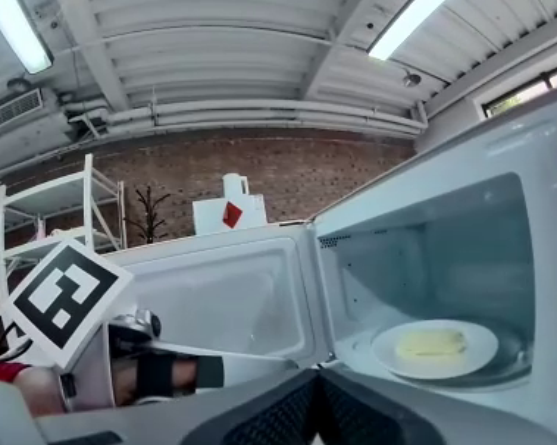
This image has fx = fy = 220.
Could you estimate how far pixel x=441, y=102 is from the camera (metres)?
Approx. 2.12 metres
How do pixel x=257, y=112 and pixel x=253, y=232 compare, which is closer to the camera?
Pixel x=253, y=232
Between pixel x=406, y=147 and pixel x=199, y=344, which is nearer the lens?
Pixel x=199, y=344
